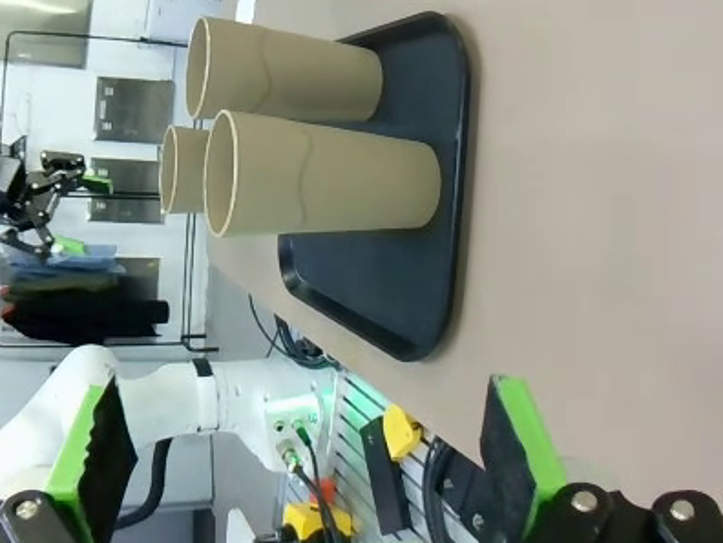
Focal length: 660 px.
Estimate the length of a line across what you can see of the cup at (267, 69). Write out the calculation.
Real size ≈ 16.5 cm
Edges: (189, 67), (382, 74)
Size in pixels = √((382 − 189)² + (74 − 67)²) = 193 px
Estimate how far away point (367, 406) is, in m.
0.861
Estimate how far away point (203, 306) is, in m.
4.286
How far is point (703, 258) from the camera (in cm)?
26.6
